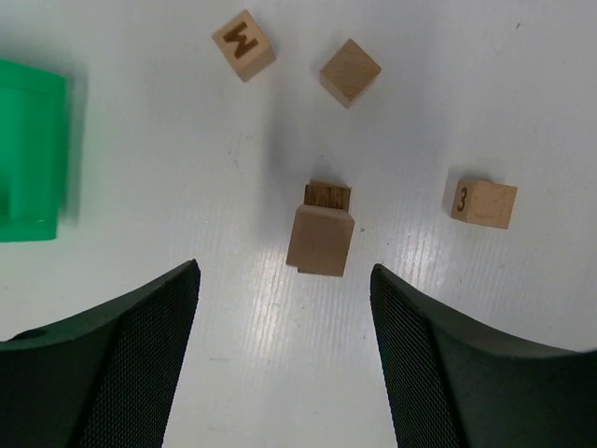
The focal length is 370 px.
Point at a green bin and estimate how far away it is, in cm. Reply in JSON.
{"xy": [28, 154], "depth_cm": 25.0}
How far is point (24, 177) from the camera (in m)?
0.251
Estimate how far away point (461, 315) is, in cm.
9.1
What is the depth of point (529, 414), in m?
0.051
